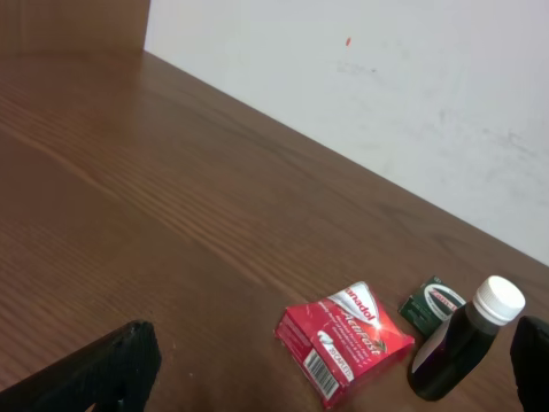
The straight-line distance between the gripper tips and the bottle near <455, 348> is 215 mm.
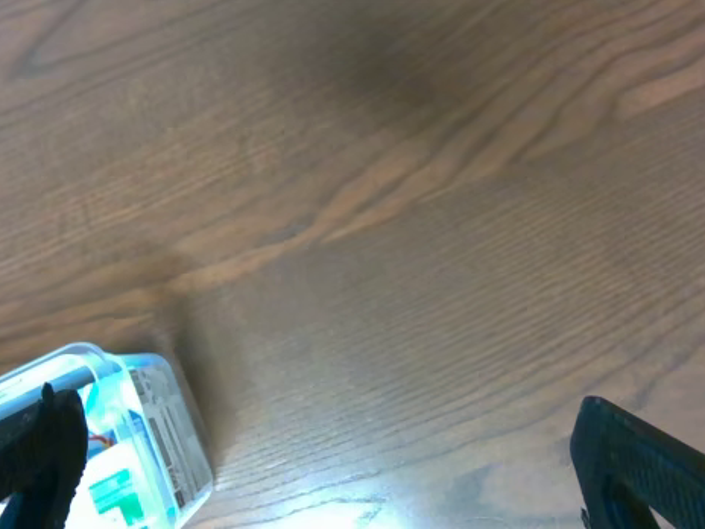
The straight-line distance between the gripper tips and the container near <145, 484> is 248 mm.
